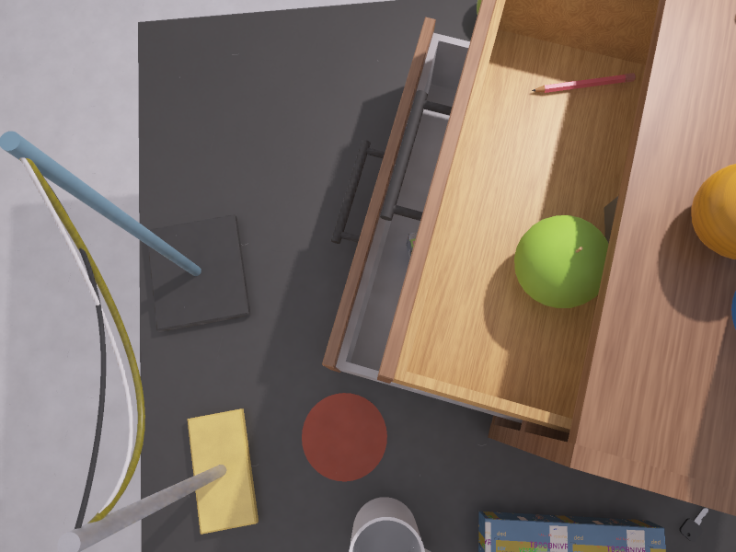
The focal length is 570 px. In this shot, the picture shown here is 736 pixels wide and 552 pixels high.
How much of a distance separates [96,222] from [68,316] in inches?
9.05

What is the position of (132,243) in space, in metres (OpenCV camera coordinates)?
(-0.558, -0.077, 1.360)

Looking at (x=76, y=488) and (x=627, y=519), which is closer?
(x=627, y=519)

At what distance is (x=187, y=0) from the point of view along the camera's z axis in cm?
149.3

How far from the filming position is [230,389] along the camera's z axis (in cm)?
67.8

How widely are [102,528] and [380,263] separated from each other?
417 millimetres

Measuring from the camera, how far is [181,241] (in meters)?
0.701

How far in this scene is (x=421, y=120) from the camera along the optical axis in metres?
0.726

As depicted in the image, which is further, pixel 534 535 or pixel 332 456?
pixel 332 456

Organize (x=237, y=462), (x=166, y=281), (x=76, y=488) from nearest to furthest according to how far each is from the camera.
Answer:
(x=237, y=462)
(x=166, y=281)
(x=76, y=488)

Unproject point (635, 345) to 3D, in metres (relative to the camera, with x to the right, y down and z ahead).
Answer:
(0.187, 0.049, 0.401)

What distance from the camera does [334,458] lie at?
2.156 ft

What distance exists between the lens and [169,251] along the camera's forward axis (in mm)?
588

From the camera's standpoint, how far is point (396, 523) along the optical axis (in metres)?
0.642

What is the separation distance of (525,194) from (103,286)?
387 millimetres

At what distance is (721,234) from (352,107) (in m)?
0.492

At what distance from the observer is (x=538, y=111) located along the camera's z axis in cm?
58.1

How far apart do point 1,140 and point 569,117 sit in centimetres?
49.0

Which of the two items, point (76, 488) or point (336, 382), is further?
point (76, 488)

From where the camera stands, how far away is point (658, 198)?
423 mm

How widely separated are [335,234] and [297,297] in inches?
4.36

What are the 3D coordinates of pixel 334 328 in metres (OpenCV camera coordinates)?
(-0.033, 0.052, 0.559)

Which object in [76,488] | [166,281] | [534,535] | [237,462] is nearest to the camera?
[534,535]
